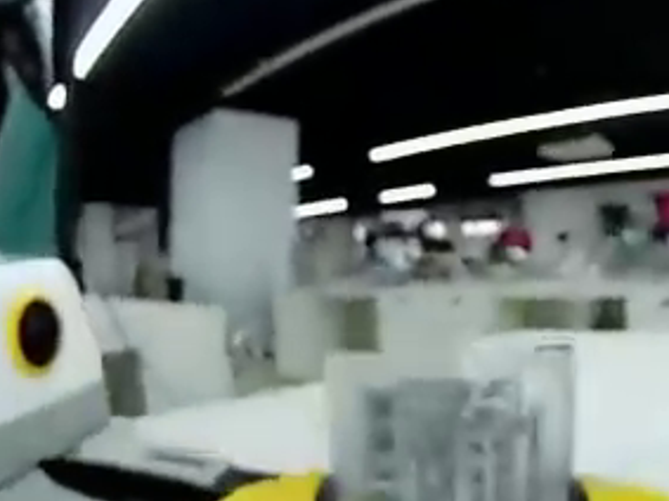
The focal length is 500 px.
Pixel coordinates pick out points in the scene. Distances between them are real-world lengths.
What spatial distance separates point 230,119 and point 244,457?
4.98m

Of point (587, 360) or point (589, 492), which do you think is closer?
point (589, 492)

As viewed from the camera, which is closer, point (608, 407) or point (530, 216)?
point (608, 407)

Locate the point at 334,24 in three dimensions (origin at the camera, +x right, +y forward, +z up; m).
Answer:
(-0.069, 3.582, 1.713)

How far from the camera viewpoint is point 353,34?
11.915ft

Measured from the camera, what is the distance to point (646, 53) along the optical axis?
325.0 centimetres

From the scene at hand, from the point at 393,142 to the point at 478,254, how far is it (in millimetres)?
1440

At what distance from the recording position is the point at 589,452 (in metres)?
0.34

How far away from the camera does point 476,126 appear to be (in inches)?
184.78

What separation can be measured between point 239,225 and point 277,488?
16.091 feet

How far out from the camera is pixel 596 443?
35.9cm

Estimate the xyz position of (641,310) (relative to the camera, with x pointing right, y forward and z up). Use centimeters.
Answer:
(142.4, 202.4, -28.5)

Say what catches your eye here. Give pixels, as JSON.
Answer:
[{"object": "clear organizer", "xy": [457, 459]}]

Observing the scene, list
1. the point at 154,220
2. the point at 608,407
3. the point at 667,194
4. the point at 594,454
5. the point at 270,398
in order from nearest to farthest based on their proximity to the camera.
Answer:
1. the point at 594,454
2. the point at 608,407
3. the point at 270,398
4. the point at 667,194
5. the point at 154,220

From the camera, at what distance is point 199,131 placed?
501.6cm

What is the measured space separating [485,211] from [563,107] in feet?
4.32

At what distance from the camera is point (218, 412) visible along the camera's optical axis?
56.6 centimetres

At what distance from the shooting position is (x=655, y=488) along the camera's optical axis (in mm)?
255
